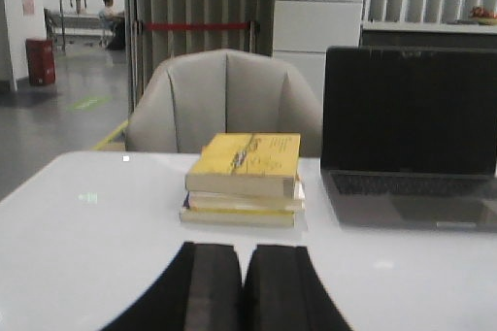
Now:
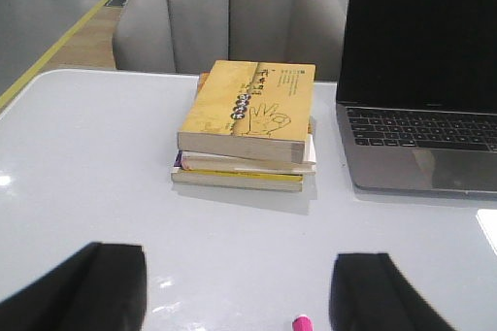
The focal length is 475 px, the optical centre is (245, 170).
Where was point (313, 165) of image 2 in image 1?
[302, 203]
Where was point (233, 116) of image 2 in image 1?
[232, 165]
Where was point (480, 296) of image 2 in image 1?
[455, 290]
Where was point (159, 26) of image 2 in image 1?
[165, 125]
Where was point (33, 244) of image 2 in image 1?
[58, 260]
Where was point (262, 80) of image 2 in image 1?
[256, 143]
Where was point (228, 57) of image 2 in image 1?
hidden
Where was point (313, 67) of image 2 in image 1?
[298, 136]
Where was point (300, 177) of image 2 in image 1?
[292, 213]
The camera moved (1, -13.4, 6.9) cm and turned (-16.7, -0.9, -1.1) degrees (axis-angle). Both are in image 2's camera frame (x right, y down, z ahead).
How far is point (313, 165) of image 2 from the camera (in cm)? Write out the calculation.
In image 1: (302, 203)
Lens distortion: small
With the camera's turn undone = (302, 203) rotated by (16.7, 0.9, 1.1) degrees = (312, 64)
Shift in y = 64 − 165 = -101 px
Pixels from centre = 64 − 170 = -106 px
Depth = (focal length × move down − pixels from centre × move ahead) ÷ shift = (475 × (-13.4) − (-106) × 6.9) ÷ (-101) = (-6365 − (-731.4)) ÷ (-101) = -5633.6 ÷ (-101) = 55.8 cm
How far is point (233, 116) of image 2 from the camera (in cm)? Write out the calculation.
In image 1: (232, 165)
Lens distortion: small
With the camera's turn undone = (232, 165) rotated by (16.7, 0.9, 1.1) degrees = (241, 22)
Shift in y = 22 − 116 = -94 px
Pixels from centre = 22 − 170 = -148 px
Depth = (focal length × move down − pixels from centre × move ahead) ÷ shift = (475 × (-13.4) − (-148) × 6.9) ÷ (-94) = (-6365 − (-1021.2)) ÷ (-94) = -5343.8 ÷ (-94) = 56.8 cm
